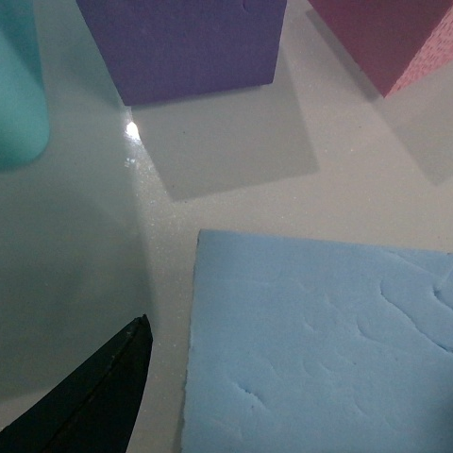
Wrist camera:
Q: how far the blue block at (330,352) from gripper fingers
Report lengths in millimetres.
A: 29mm
